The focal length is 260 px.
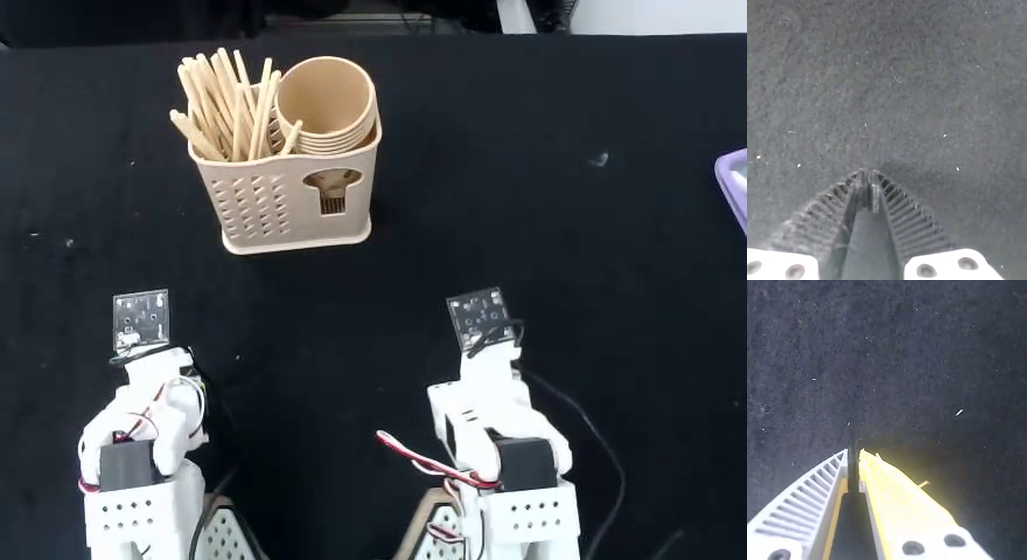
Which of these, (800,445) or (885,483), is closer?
(885,483)

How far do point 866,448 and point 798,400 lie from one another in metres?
0.044

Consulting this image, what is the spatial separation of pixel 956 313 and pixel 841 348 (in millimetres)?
65

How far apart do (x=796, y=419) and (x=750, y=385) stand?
30 millimetres

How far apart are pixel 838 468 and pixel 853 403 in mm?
40

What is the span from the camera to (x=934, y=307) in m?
0.143

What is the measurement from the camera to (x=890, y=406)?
0.454 feet

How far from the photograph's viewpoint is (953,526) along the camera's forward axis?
0.081m

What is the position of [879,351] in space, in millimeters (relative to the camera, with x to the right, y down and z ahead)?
(-4, -37, 140)

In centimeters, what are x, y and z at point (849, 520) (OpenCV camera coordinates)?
(-1.8, 4.8, 12.8)

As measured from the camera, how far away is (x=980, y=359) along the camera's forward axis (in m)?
0.142

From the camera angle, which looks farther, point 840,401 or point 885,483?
point 840,401

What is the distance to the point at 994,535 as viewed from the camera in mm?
135

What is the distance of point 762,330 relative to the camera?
13.8 cm

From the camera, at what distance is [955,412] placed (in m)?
0.139

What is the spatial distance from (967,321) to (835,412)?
0.280ft

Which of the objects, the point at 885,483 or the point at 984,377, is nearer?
the point at 885,483

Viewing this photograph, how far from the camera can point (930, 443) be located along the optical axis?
137mm

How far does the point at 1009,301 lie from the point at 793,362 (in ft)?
0.395

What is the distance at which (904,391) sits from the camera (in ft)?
0.457

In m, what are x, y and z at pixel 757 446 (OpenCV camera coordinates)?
(-0.066, 0.014, 0.134)
